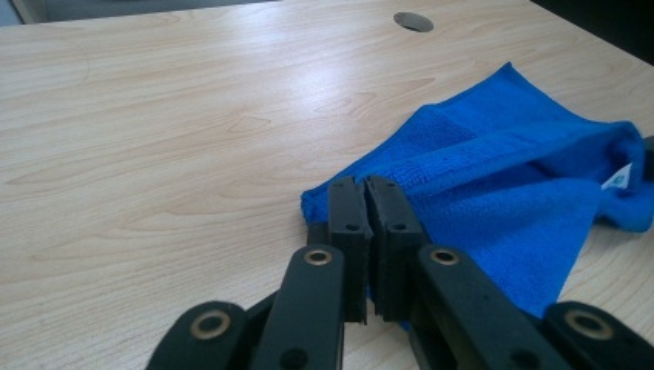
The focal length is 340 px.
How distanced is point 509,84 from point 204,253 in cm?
32.2

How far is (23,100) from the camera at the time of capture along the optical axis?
0.745 feet

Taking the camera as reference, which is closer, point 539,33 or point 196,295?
point 196,295

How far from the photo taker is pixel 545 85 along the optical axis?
13.63 inches

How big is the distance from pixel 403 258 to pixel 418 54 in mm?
319

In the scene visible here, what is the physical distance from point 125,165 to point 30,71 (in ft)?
0.416

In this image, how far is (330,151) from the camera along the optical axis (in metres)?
0.239

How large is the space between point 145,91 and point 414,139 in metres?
0.205

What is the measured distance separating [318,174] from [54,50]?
0.788ft

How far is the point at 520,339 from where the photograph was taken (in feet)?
0.160

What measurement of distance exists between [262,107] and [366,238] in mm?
201

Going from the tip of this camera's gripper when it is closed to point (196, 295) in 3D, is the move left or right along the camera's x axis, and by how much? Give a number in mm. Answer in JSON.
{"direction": "left", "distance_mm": 73}

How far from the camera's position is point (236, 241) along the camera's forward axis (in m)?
0.184

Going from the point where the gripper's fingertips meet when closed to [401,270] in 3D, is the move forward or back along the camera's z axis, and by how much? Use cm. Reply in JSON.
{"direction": "back", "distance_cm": 3.5}

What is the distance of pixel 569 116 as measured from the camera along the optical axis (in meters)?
0.312

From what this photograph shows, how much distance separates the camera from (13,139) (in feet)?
0.675

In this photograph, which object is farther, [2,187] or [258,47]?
[258,47]

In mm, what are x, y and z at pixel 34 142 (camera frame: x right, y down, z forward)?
(-182, -26, 206)

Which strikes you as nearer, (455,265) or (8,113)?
(455,265)

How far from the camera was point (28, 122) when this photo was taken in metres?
0.215

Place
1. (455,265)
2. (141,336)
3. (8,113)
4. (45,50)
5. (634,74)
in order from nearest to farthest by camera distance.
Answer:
(455,265)
(141,336)
(8,113)
(45,50)
(634,74)

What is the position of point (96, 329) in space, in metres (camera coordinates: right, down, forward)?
(-0.103, 0.064, 0.147)

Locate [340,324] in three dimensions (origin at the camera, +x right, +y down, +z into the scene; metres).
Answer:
(0.002, 0.023, 0.055)

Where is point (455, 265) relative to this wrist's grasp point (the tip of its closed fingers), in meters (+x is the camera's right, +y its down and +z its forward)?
(0.016, 0.009, -0.046)

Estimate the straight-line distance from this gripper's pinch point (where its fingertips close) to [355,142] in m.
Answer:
0.141

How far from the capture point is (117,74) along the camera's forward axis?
25.8 cm

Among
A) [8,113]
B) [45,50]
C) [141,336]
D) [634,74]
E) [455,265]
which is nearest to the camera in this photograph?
[455,265]
